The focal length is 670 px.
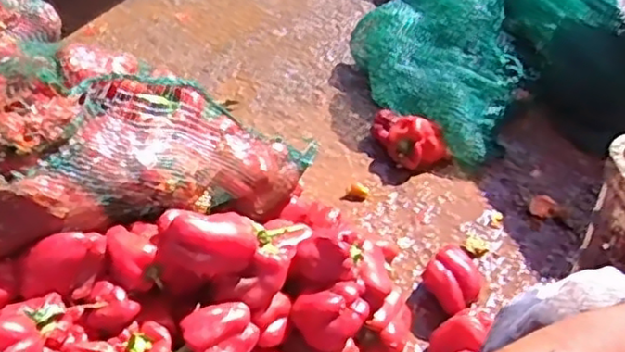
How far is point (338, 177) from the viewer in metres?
1.193

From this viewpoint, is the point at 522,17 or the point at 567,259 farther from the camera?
the point at 522,17

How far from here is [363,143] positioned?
125.6cm

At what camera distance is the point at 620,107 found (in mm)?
1221

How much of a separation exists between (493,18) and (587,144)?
30.7 cm

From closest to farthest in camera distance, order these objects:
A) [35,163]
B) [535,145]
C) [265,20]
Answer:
[35,163] < [535,145] < [265,20]

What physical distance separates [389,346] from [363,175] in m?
0.370

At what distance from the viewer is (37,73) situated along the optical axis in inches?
30.01

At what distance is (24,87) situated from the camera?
763mm

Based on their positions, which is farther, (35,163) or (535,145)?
(535,145)

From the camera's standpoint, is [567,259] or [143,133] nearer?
[143,133]

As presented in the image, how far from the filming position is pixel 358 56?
1388mm

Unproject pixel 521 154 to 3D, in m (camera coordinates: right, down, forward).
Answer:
(0.384, -0.040, 1.229)

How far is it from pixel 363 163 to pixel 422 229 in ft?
0.602

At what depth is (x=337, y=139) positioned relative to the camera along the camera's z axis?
127.7 cm

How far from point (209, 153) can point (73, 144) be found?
0.545 feet

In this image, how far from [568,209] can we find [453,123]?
0.827 feet

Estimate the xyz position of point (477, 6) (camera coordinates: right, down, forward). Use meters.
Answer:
(0.320, -0.330, 1.299)

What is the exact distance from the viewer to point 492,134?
125.3cm

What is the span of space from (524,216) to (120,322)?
67.9 centimetres

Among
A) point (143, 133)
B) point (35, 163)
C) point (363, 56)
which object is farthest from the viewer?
point (363, 56)

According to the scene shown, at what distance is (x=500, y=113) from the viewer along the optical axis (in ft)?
4.151

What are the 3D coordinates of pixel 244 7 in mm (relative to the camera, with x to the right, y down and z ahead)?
(-168, -414, 1646)
